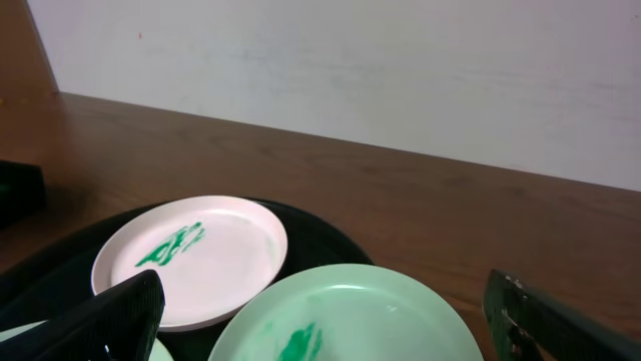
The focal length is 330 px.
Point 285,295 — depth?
about 0.288 m
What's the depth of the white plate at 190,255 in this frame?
about 0.354 m
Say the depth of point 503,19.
about 0.446 m
